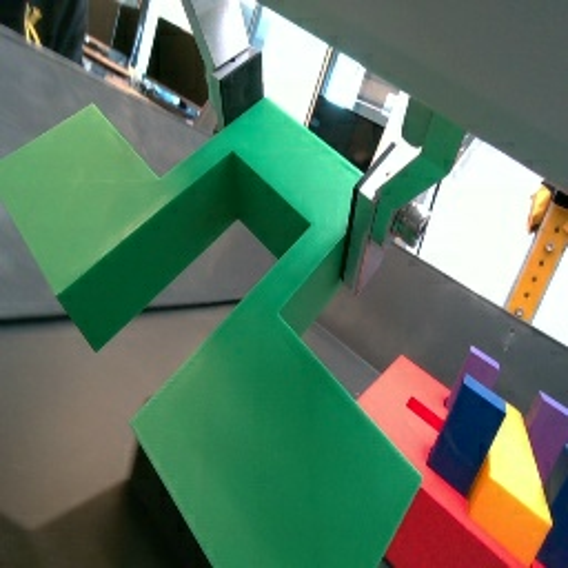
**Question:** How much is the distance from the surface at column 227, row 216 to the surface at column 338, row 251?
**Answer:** roughly 50 mm

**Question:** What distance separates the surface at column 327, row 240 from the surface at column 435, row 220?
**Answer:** roughly 795 mm

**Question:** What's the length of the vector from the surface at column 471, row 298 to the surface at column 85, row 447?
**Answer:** roughly 498 mm

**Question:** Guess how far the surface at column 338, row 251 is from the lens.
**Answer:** roughly 117 mm

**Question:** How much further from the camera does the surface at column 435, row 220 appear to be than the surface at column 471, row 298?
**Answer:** roughly 315 mm

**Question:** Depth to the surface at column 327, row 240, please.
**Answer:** roughly 114 mm

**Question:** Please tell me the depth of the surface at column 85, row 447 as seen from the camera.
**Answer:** roughly 216 mm

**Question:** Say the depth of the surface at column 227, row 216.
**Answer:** roughly 143 mm

